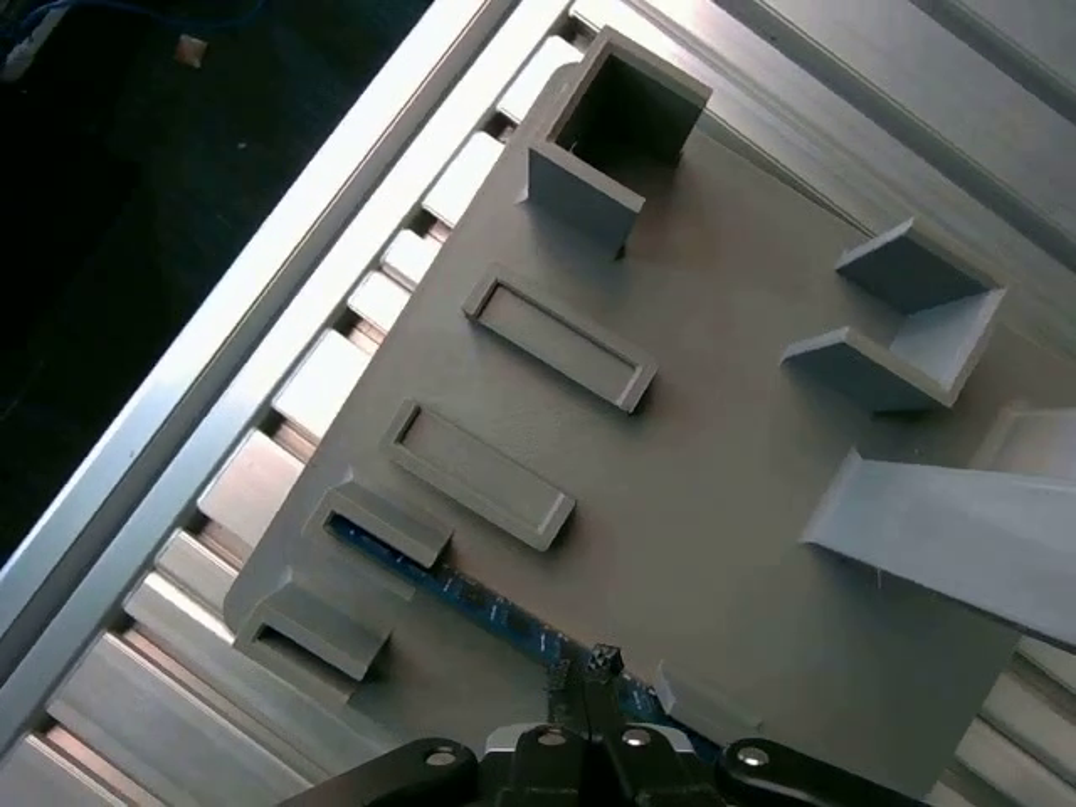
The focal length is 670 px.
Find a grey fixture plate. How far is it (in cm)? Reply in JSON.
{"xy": [678, 564], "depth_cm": 20.5}
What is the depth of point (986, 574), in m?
0.131
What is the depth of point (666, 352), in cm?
20.5
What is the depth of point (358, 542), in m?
0.179
